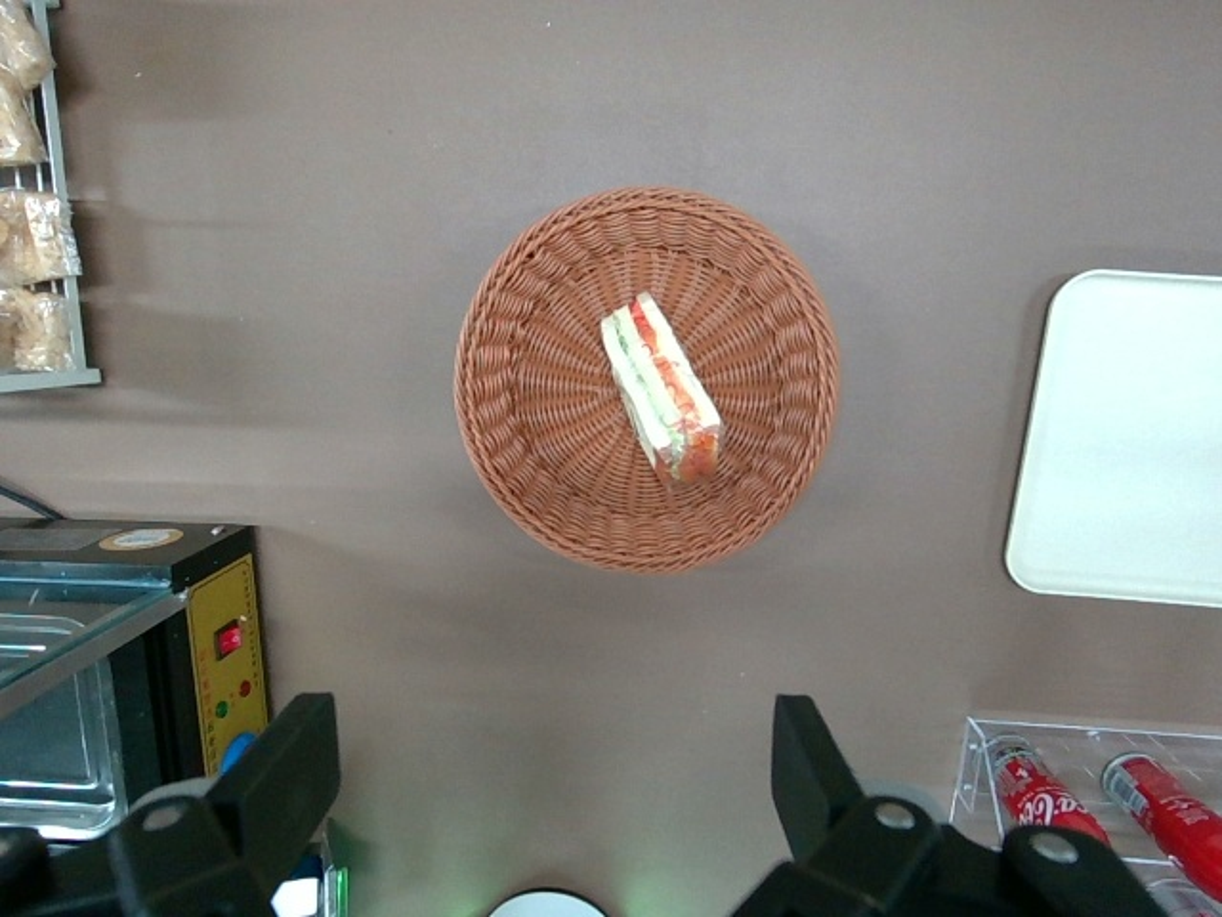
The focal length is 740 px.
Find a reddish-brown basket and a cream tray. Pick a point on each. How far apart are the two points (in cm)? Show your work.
Reddish-brown basket: at (533, 365), depth ≈ 61.0 cm
Cream tray: at (1127, 442), depth ≈ 59.7 cm
Offset in the image plane ≈ 48.7 cm
Depth offset = 61.0 − 59.7 = 1.3 cm
Straight-line distance = √(offset in the image plane² + depth offset²) = √(48.7² + 1.3²) = 48.7 cm
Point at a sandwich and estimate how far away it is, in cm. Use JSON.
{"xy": [663, 390], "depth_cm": 50.9}
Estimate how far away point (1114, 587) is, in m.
0.62
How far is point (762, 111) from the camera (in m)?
0.57
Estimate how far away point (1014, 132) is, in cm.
55.8
